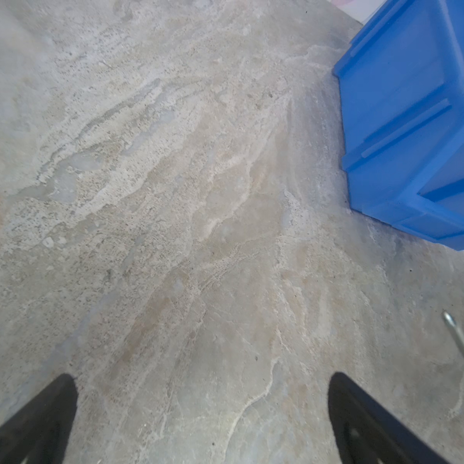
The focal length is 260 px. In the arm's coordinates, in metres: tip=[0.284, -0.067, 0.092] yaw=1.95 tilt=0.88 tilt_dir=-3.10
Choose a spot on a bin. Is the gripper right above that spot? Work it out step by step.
Bin: pixel (440, 120)
Going straight down, the gripper lands at: (157, 359)
Gap right in the image ≈ 0.191 m
Gap up in the image ≈ 0.161 m
Image right, in the arm's axes = (cos(yaw), sin(yaw)) = (cos(1.95), sin(1.95)) = (-0.370, 0.929)
Image up, in the arm's axes = (-sin(yaw), cos(yaw)) = (-0.929, -0.370)
Move = gap right × image right + gap up × image up = 0.191 × (-0.370, 0.929) + 0.161 × (-0.929, -0.370) = (-0.220, 0.118) m
Goal = tip + move = (0.284, -0.067) + (-0.220, 0.118) = (0.064, 0.051) m
Distance to move = √((-0.220)² + 0.118²) = 0.250 m
Lined up (within 0.02 m)? 0.250 ≥ 0.02, so no
